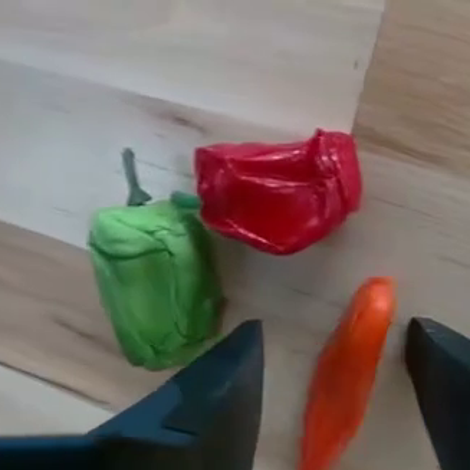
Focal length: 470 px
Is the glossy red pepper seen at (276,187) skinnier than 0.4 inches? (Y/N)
N.
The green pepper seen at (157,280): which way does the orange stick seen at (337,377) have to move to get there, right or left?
Left.
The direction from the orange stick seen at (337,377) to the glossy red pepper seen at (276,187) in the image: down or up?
Up.
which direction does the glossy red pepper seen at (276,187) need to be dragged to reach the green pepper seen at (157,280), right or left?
Left.
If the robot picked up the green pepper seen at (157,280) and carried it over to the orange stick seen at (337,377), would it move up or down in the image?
Down.
